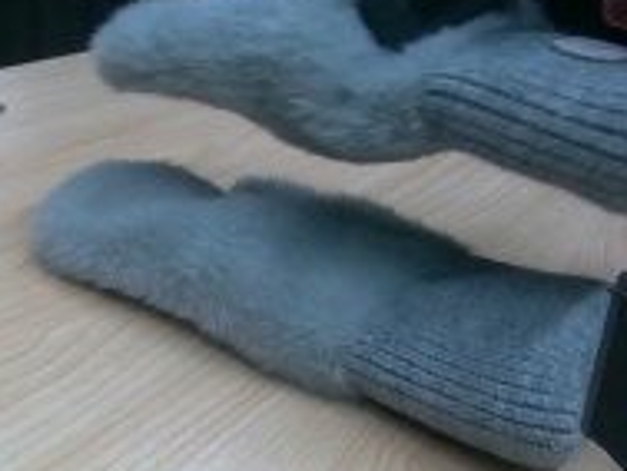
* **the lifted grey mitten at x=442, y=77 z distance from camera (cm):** 21.6
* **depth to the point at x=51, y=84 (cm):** 53.5
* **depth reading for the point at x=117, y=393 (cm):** 21.5
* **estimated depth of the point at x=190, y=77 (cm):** 25.2
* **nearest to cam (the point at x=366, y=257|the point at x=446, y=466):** point at x=446, y=466
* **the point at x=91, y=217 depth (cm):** 26.6
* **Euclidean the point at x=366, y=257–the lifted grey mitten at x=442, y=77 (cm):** 6.0
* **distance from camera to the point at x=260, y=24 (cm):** 23.8
